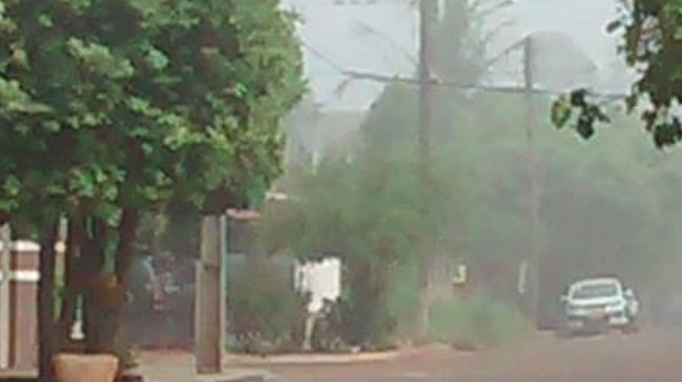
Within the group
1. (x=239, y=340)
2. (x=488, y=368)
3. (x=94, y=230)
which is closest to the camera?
(x=94, y=230)

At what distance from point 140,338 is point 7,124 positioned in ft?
121

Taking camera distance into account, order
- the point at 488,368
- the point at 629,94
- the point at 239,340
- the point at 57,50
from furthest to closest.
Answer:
1. the point at 239,340
2. the point at 488,368
3. the point at 57,50
4. the point at 629,94

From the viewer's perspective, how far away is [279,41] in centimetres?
4013

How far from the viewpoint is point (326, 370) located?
60.2 m

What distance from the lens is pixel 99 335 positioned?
159ft

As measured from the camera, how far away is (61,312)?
51.9m

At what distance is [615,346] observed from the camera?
76.7 m

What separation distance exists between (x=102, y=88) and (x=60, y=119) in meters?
0.71

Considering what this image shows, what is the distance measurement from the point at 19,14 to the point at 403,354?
36.4 metres

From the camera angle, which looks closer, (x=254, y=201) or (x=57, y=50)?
(x=57, y=50)

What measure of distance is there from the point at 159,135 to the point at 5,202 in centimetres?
240

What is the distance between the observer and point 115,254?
161 ft

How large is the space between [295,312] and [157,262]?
12.4ft

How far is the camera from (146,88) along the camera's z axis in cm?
3764

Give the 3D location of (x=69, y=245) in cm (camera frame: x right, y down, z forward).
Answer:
(-453, 90, 4806)

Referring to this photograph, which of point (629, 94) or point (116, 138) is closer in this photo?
point (629, 94)

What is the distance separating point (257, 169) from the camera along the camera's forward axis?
45.7 m

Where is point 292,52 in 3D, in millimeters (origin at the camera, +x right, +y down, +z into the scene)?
(-703, -2008, 41529)

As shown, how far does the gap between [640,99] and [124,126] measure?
1837cm

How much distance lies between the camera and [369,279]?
7388 centimetres

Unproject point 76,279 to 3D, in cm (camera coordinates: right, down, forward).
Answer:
(-444, 148, 4815)

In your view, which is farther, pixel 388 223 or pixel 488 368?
pixel 388 223
